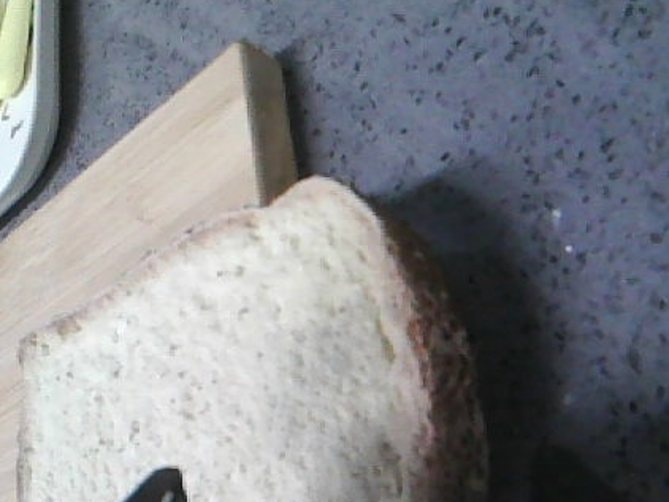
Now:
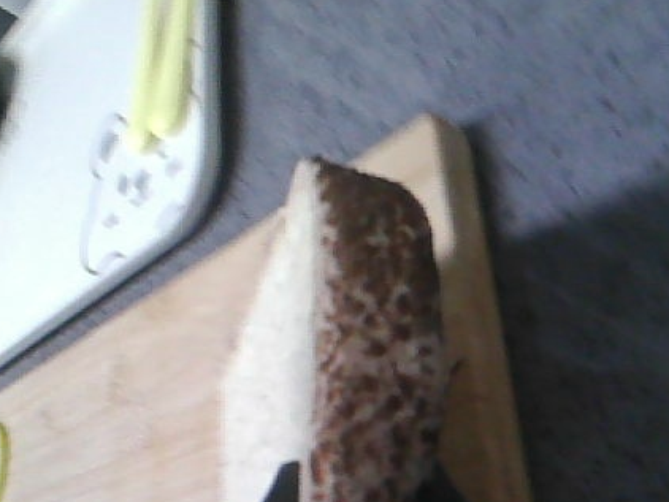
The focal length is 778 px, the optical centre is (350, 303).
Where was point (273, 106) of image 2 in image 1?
[110, 59]
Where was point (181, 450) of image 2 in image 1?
[16, 402]
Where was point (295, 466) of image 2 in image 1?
moved
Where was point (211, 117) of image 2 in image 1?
[49, 76]
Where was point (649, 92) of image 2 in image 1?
[433, 2]
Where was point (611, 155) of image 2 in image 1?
[402, 66]
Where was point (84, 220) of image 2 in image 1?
out of view
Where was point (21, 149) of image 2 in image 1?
out of view
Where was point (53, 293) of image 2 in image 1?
out of view
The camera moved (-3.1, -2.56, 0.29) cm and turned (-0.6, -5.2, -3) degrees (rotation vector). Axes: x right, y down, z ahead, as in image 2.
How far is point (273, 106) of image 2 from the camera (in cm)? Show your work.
In image 1: (110, 59)
Lens distortion: small
With the camera's turn undone = (110, 59) rotated by (0.6, 5.2, 3) degrees = (198, 45)
Disparity in x = 198 - 273 = -75 px
Pixels from centre = 198 - 350 = -152 px
Depth = (focal length * move right - pixels from centre * move ahead) / disparity = (778 * (-3.1) - (-152) * 0.29) / (-75) = (-2411.8 - (-44.08)) / (-75) = -2367.72 / (-75) = 31.6 cm
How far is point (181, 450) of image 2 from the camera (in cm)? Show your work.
In image 1: (16, 402)
Lens distortion: small
With the camera's turn undone = (16, 402) rotated by (0.6, 5.2, 3) degrees = (93, 375)
Disparity in x = 93 - 181 = -88 px
Pixels from centre = 93 - 350 = -257 px
Depth = (focal length * move right - pixels from centre * move ahead) / disparity = (778 * (-3.1) - (-257) * 0.29) / (-88) = (-2411.8 - (-74.53)) / (-88) = -2337.27 / (-88) = 26.6 cm
